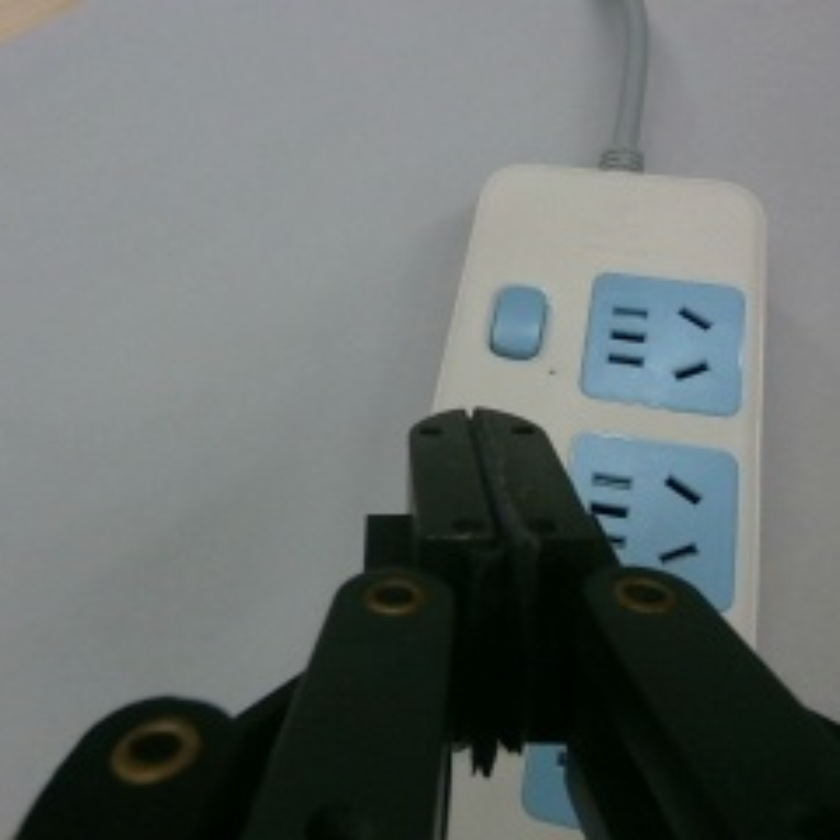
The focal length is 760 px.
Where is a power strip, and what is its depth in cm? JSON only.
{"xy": [607, 323], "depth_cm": 17.8}
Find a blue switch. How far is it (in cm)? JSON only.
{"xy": [519, 309], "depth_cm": 18.1}
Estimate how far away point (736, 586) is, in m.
0.15
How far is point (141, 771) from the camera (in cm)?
5.5
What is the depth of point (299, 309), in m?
0.23
